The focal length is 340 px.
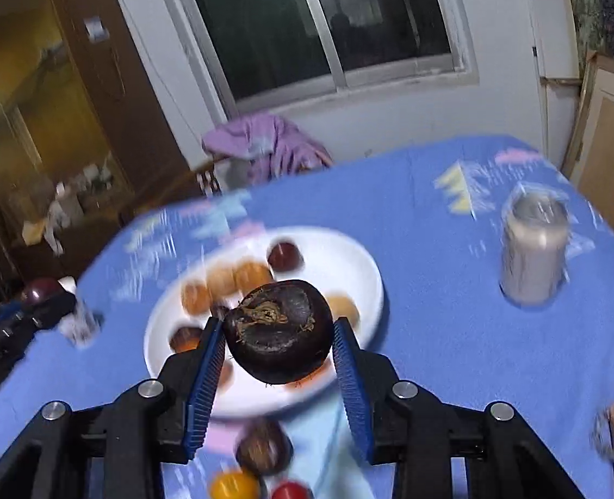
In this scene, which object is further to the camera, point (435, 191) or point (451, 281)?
point (435, 191)

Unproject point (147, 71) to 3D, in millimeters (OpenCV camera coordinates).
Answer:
(-723, -825, 1263)

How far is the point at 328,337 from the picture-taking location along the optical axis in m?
0.119

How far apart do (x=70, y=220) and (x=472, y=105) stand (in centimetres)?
178.3

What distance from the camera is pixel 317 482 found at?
0.203 meters

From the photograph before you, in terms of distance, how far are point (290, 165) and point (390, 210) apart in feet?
2.196

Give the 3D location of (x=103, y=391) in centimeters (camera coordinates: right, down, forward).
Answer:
(-23.9, 17.3, 32.1)

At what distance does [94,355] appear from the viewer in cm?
38.0

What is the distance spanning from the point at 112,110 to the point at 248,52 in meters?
0.667

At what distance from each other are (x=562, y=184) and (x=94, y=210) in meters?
1.521

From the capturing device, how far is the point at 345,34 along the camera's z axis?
1.202 metres

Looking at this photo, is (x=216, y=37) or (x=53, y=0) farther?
(x=216, y=37)

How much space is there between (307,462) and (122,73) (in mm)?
1483

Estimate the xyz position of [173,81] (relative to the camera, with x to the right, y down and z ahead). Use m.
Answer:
(-0.592, -0.764, 1.295)

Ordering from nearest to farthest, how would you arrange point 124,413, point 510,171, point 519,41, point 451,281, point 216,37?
point 124,413
point 451,281
point 510,171
point 519,41
point 216,37

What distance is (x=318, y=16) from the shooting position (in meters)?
1.148

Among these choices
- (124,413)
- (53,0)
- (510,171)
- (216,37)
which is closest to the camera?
(124,413)

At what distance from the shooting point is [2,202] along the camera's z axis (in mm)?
1404

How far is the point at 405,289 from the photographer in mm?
337

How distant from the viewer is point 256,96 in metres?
1.445

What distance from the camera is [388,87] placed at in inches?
48.19

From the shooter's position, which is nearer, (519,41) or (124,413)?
(124,413)

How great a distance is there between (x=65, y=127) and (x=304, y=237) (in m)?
1.311
